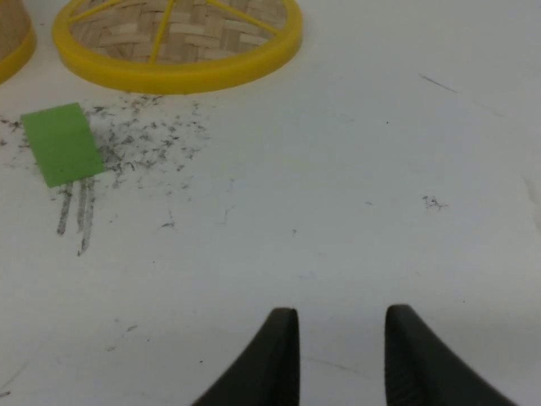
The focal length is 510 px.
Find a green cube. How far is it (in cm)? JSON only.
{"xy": [60, 137], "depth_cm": 31.1}
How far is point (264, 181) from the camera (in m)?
0.340
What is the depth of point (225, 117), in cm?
39.3
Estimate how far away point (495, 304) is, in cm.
27.4
